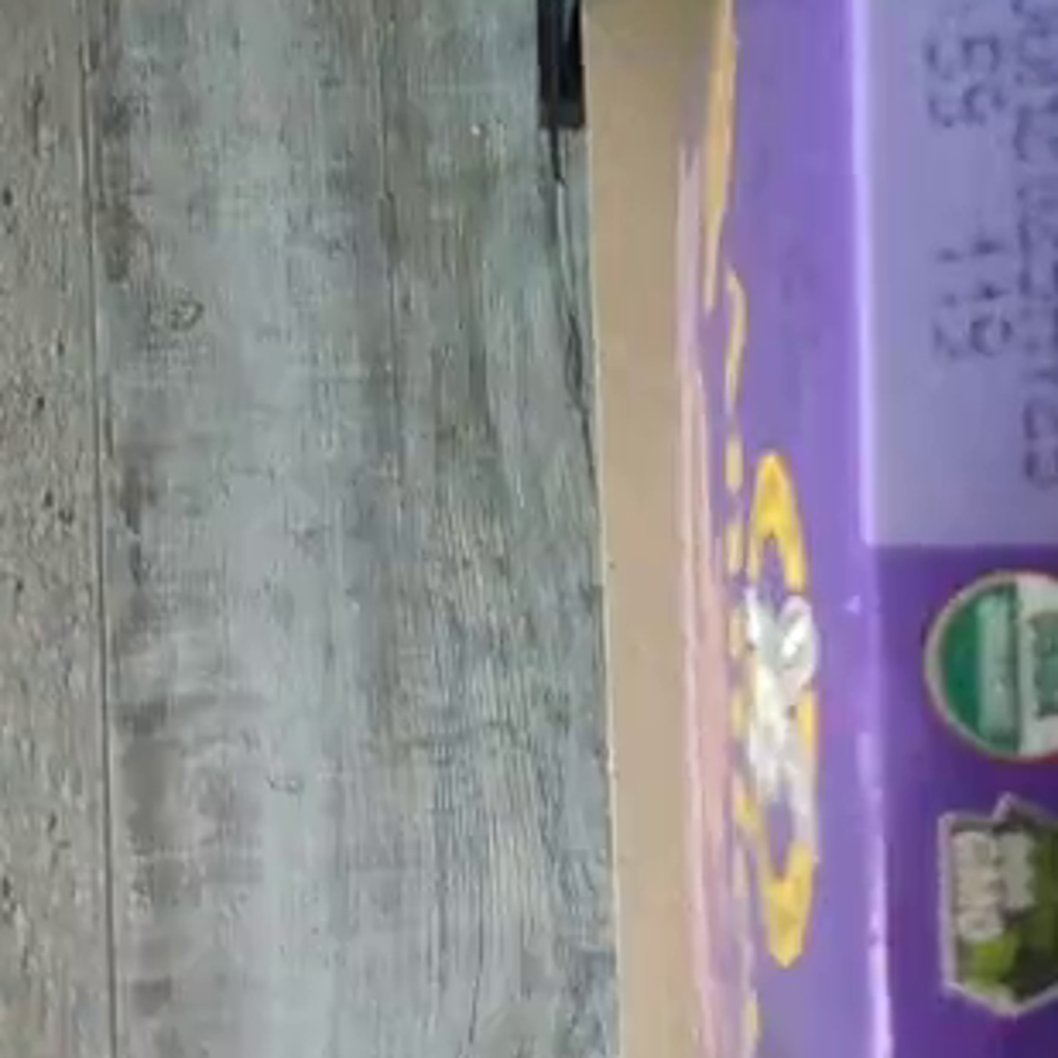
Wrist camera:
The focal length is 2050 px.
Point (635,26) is 7.5 cm above the floor.
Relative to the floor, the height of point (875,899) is 27.1 cm.
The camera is 38.2 cm above the floor.
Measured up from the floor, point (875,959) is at 27.1 cm.
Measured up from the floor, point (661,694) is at 7.5 cm.
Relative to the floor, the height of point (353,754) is 0.0 cm.
